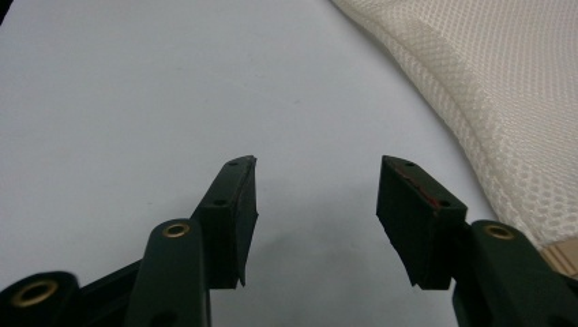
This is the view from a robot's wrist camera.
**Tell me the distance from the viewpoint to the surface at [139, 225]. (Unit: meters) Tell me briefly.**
Estimated at 0.13 m.

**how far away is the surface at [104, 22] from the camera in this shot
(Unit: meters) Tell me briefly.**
About 0.22 m.

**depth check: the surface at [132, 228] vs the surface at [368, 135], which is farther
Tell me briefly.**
Looks like the surface at [368, 135].

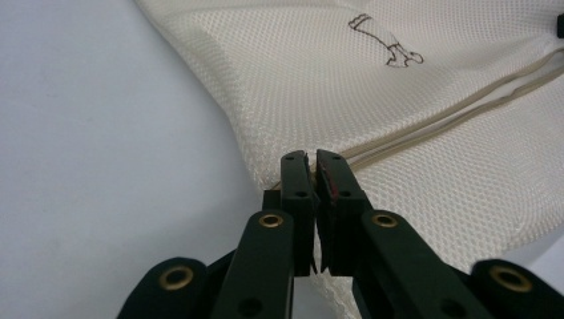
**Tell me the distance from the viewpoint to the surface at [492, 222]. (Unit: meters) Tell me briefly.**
Estimated at 0.17 m.

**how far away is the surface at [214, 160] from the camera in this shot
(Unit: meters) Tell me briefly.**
About 0.18 m.

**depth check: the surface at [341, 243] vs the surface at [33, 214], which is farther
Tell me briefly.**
Looks like the surface at [33, 214].

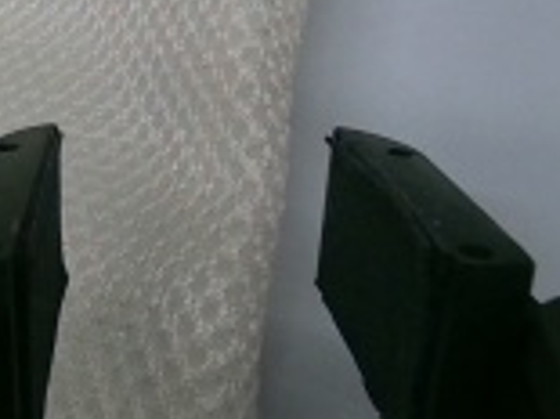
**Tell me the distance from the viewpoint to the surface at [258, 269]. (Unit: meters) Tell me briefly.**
Estimated at 0.11 m.

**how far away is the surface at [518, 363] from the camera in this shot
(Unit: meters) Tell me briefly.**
About 0.08 m.

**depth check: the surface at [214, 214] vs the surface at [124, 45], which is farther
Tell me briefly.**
Looks like the surface at [124, 45].

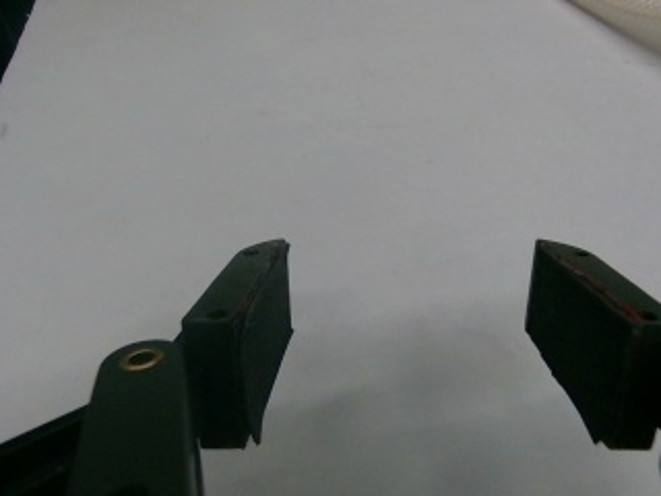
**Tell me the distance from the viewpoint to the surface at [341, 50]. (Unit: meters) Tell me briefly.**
Estimated at 0.24 m.

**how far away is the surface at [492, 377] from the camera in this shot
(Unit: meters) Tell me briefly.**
About 0.12 m.

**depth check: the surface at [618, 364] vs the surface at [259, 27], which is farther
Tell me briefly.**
Looks like the surface at [259, 27].

